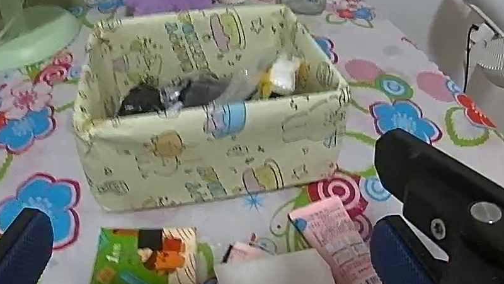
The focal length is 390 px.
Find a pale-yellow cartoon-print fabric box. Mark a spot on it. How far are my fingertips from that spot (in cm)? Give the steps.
Where the fingertips would meet: at (208, 203), depth: about 13.1 cm
Pale-yellow cartoon-print fabric box: at (196, 154), depth: about 26.8 cm
Ahead = object depth - fingertip depth = 26.8 - 13.1 = 13.7 cm
Right of the fingertips: about -0.8 cm
Down from the fingertips: about 0.2 cm
Straight-line distance = sqrt(ahead^2 + right^2 + down^2) = sqrt(13.7^2 + (-0.8)^2 + 0.2^2) = 13.7 cm
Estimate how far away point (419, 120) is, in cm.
38.6
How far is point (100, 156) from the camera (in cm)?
25.4
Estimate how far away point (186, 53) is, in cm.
39.0
